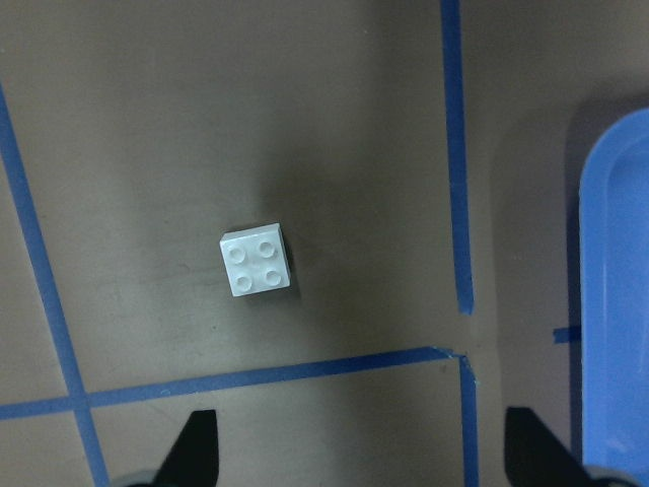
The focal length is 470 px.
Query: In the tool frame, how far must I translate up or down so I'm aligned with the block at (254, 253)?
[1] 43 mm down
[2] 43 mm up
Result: [2] 43 mm up
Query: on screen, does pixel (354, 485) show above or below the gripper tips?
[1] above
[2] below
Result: [2] below
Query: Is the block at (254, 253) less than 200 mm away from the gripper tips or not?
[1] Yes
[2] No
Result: [1] Yes
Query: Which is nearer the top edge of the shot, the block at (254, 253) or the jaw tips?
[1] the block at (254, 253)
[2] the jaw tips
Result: [1] the block at (254, 253)
